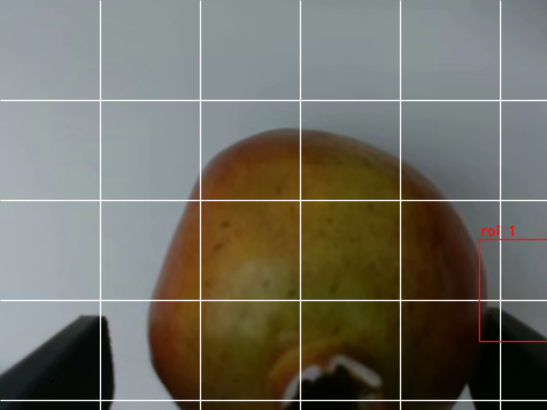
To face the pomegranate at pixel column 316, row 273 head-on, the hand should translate zero centimetres right and three centimetres up.
